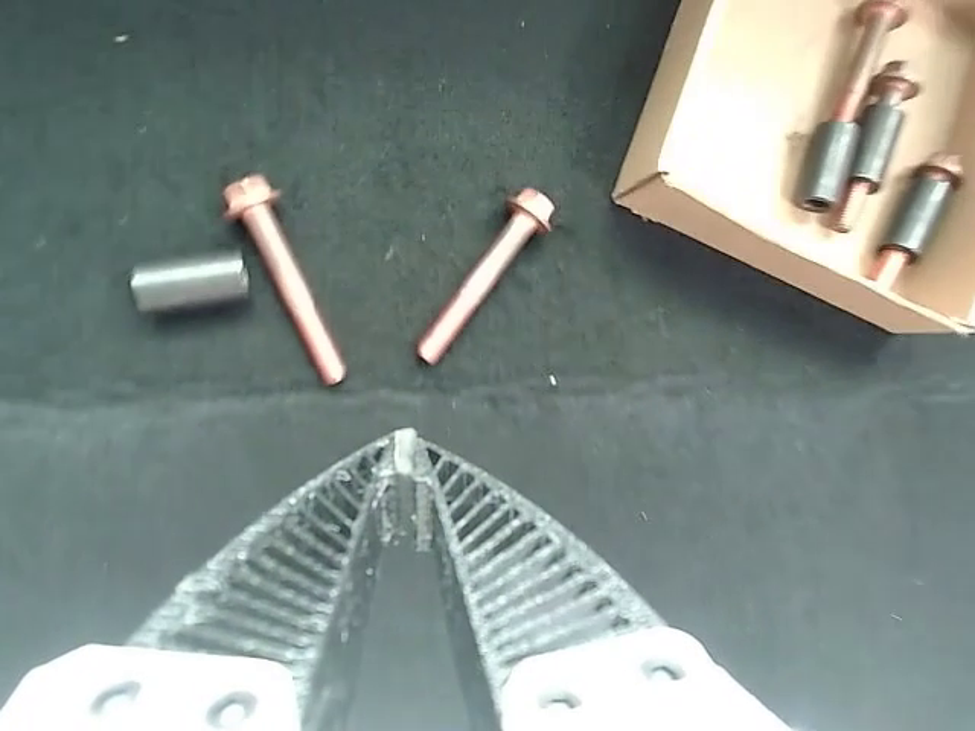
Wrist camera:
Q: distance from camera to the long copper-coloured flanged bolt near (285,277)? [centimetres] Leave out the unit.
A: 22.1
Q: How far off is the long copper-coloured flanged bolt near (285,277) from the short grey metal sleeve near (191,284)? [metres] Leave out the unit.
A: 0.029
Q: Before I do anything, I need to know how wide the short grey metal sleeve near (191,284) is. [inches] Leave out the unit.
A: 0.6
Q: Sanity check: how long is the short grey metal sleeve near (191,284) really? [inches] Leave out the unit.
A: 1.4
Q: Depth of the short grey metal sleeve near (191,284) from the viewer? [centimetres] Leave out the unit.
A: 21.7
